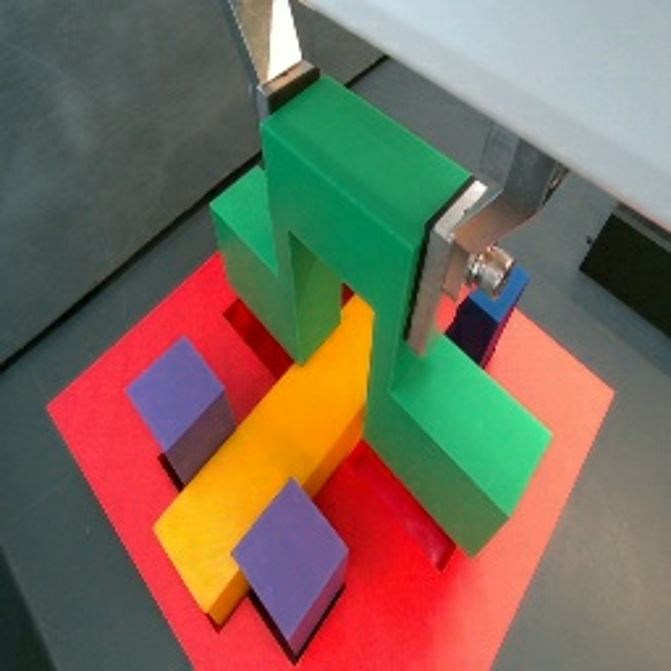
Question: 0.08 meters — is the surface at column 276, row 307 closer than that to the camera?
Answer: no

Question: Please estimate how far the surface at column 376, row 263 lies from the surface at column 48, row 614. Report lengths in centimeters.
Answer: 24

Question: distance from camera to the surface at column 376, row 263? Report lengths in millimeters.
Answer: 125

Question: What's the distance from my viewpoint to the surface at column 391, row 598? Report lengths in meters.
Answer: 0.19

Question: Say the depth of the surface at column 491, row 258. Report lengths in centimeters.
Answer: 11

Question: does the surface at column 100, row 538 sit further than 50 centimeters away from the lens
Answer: no

